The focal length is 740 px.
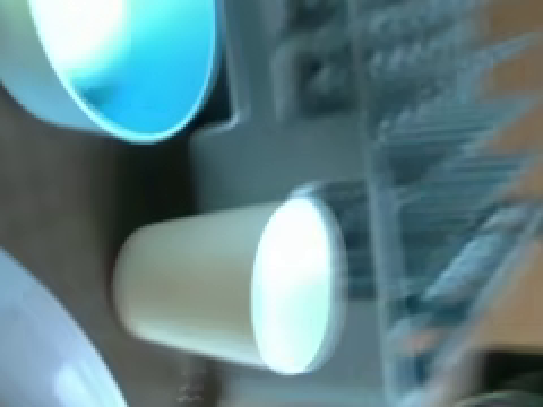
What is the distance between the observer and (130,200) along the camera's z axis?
0.361 metres

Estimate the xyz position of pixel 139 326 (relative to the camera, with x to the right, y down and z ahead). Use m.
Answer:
(-0.064, 0.059, 0.345)

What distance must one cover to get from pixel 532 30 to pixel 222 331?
65.3cm

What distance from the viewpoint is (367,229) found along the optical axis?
0.383 metres

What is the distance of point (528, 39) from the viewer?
2.789 feet

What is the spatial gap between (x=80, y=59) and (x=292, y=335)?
155mm

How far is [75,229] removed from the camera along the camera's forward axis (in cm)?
32.5

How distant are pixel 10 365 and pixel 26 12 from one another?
0.205 metres

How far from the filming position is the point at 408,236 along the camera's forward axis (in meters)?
0.577

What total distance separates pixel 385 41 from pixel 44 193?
1.259 feet

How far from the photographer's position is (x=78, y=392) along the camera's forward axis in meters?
0.085

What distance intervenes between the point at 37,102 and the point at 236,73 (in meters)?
0.130

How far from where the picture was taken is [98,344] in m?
0.335

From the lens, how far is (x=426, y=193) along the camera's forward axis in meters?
0.623

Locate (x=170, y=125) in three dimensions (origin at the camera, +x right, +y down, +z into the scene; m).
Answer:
(-0.044, -0.033, 0.312)

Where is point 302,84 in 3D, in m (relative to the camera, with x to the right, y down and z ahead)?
(0.013, -0.058, 0.376)

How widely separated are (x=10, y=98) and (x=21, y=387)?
24.4 cm

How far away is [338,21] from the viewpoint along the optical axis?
0.361 m

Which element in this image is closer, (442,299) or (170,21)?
(170,21)
